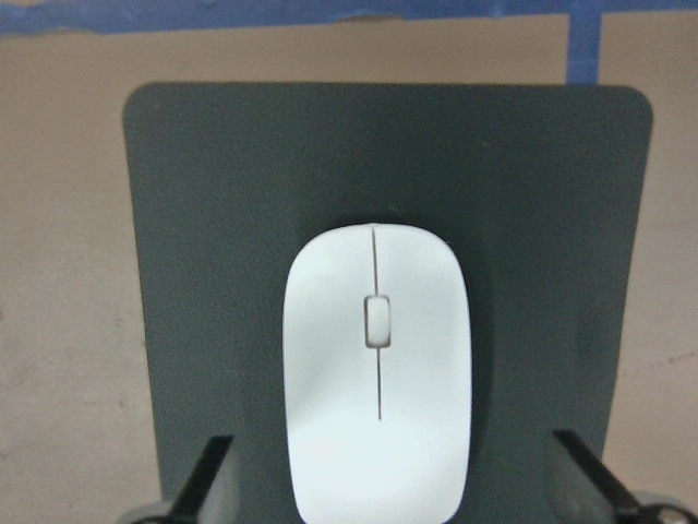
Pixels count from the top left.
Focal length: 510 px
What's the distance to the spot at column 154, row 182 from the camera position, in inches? 6.5 inches.
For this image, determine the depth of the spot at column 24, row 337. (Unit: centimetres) 17.7 centimetres.
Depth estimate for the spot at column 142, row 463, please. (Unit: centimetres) 19.0 centimetres.
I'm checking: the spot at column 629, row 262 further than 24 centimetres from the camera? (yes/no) No.
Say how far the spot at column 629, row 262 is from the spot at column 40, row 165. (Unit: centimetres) 20.1 centimetres.
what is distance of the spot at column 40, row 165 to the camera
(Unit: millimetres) 164 millimetres.
